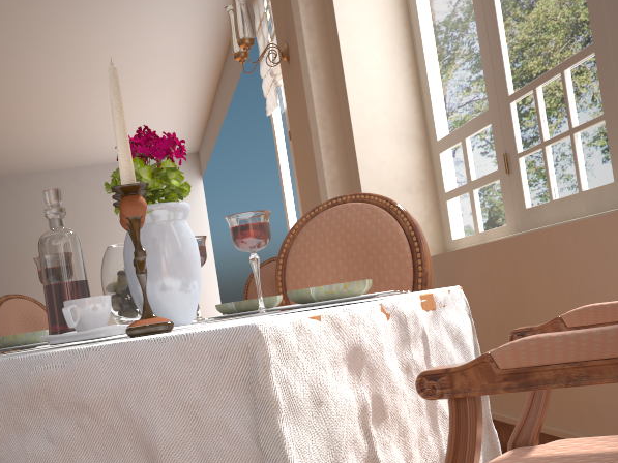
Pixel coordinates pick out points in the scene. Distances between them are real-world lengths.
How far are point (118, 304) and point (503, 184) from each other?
239 centimetres

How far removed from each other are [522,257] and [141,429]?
235 centimetres

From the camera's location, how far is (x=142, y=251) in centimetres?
105

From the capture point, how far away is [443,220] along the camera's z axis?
4244 mm

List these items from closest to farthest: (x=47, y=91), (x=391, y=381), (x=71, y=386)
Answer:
(x=71, y=386)
(x=391, y=381)
(x=47, y=91)

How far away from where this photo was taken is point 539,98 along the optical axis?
10.4 feet

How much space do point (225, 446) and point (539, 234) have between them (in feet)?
7.26

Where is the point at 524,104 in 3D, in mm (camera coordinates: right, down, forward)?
(756, -443, 3283)

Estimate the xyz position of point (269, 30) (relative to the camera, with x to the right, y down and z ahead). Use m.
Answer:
(-0.34, -1.75, 8.14)

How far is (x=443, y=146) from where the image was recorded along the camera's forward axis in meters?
4.12

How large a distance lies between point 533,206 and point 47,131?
12.7 metres

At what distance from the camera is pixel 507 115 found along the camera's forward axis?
3.41 meters

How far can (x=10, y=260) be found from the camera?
18.0 m

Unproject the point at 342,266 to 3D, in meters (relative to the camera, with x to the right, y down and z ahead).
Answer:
(0.08, 0.08, 2.17)

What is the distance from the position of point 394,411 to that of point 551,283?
1.87 metres

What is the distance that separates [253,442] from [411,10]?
12.2 ft

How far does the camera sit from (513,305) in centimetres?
318

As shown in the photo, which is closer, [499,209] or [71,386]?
[71,386]

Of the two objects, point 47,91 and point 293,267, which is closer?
point 293,267

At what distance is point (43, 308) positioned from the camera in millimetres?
4467

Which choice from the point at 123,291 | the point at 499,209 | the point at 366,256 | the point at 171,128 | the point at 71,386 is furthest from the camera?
the point at 171,128

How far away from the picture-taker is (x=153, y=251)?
1.27 meters
